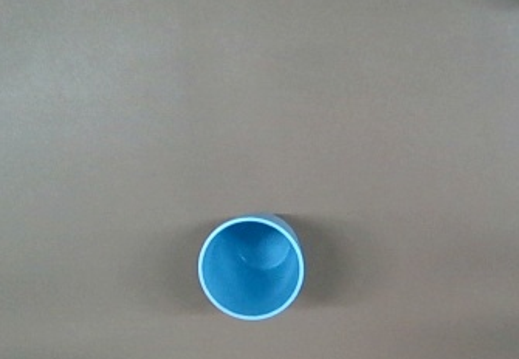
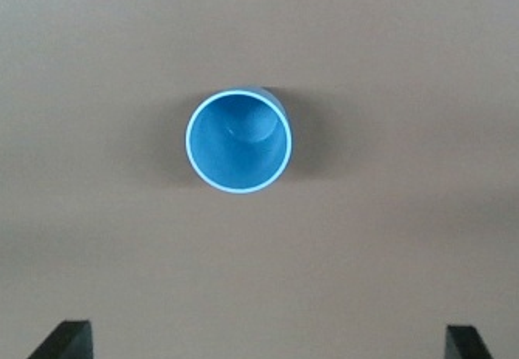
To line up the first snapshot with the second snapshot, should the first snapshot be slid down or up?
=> up
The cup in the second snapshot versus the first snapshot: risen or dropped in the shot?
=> risen
